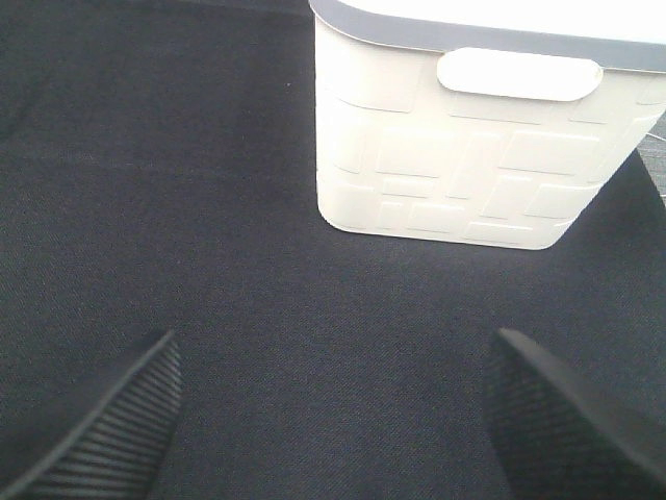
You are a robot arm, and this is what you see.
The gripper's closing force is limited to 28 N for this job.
(1) How far off is the spot at (425, 202) from whoever took this picture?
Solution: 15.8in
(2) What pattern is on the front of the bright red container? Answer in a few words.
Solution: It's white, not red, with raised rectangles
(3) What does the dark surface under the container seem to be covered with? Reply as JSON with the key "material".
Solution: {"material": "fabric"}
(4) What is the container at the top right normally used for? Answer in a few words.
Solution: Storing things
(5) For this image, determine the depth of the white bin located at (468, 156).
Solution: 13.9in
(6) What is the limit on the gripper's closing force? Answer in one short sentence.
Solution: The closing force is limited to 28 N.
